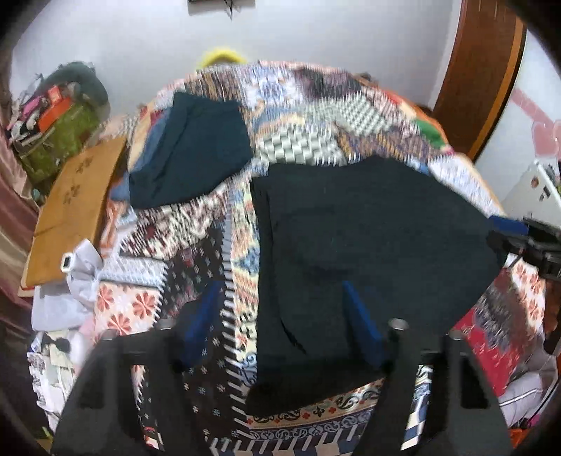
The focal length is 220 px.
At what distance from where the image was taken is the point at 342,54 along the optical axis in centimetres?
121.3

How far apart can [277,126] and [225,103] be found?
0.724 ft

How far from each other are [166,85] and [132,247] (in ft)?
4.588

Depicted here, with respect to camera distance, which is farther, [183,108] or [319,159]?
[183,108]

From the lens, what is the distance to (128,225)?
1.012 ft

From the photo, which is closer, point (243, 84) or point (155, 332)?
point (155, 332)

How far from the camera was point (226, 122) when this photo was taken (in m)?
0.464

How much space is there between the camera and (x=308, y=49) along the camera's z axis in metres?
1.153

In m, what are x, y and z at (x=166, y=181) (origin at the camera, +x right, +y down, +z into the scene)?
(-0.214, -0.085, 0.356)

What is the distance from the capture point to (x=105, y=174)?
1.435 feet

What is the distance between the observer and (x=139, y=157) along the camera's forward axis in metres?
0.382

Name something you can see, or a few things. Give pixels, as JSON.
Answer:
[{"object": "patterned quilt", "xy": [196, 245]}, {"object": "dark pants", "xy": [368, 245]}]

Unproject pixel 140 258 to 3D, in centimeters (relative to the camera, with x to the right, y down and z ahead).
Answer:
(-21.8, 5.0, 28.1)

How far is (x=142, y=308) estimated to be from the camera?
240 millimetres

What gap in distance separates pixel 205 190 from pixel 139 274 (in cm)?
17.8

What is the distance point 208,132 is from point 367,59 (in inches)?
65.45

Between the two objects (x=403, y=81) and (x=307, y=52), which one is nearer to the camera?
(x=307, y=52)

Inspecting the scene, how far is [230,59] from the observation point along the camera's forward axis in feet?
3.585
